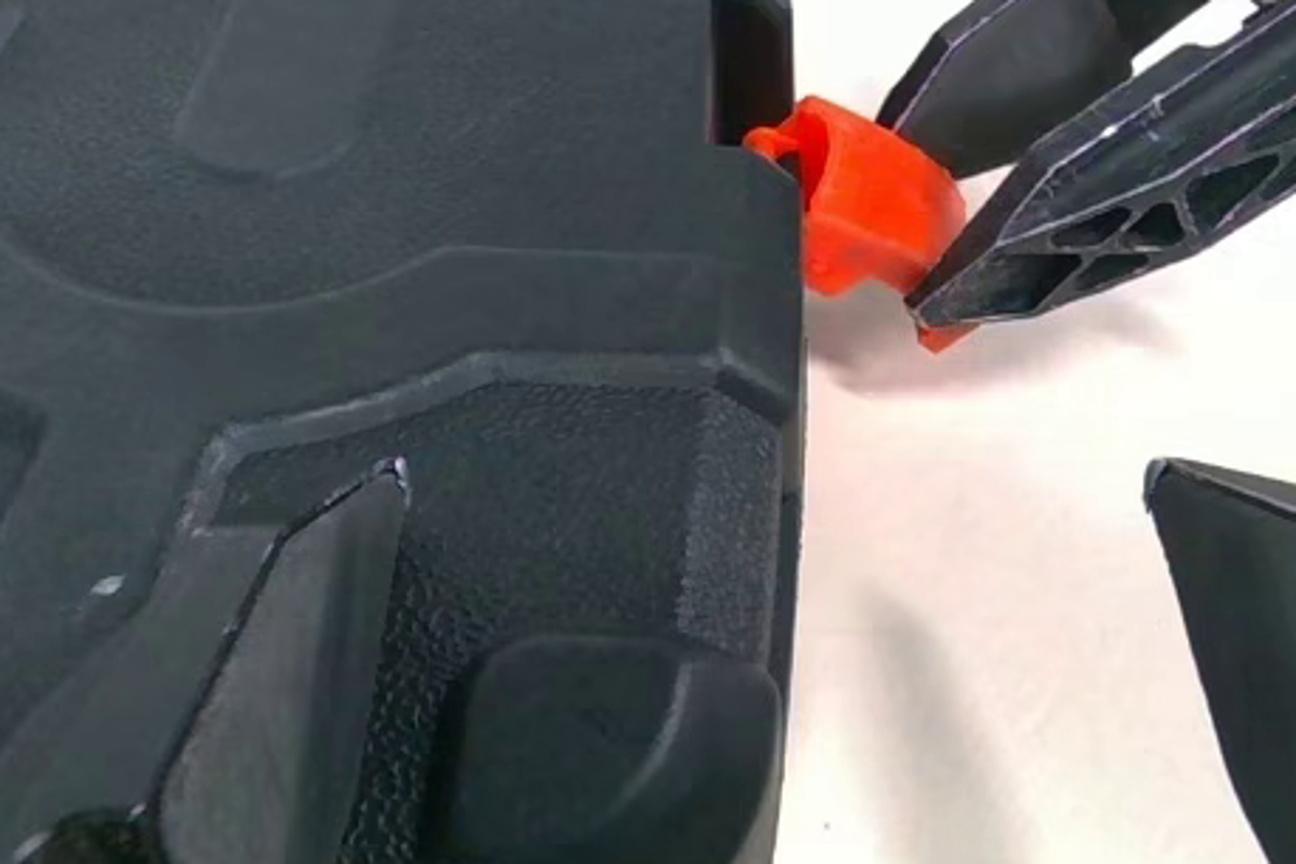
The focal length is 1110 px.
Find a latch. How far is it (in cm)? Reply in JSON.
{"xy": [856, 196], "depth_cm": 16.4}
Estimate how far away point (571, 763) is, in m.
0.09
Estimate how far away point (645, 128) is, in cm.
14.2
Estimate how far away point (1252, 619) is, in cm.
8.8
